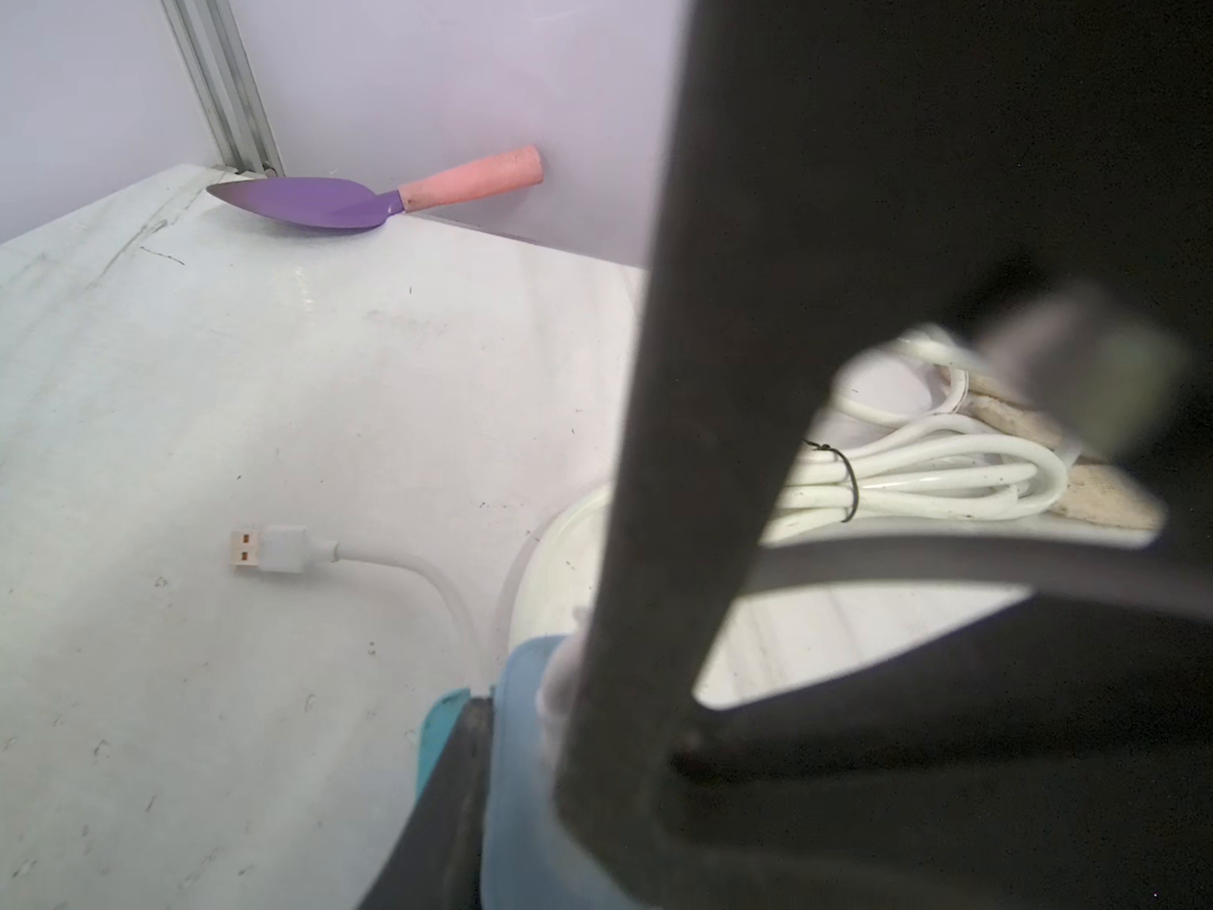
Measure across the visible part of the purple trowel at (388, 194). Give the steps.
Actual span ≈ 19.8 cm
Endpoints: (250, 211), (542, 176)
Span in the image = √((542 − 250)² + (211 − 176)²) = 294 px
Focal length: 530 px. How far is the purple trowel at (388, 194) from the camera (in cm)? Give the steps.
Distance from the camera = focal length × actual span ÷ span in the image = 530 × 19.8 ÷ 294 = 35.7 cm
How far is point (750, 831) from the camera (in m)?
0.056
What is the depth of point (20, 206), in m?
0.335
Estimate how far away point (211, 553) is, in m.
0.197
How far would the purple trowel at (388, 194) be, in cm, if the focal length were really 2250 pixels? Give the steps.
Distance from the camera = focal length × actual span ÷ span in the image = 2250 × 19.8 ÷ 294 = 151.5 cm
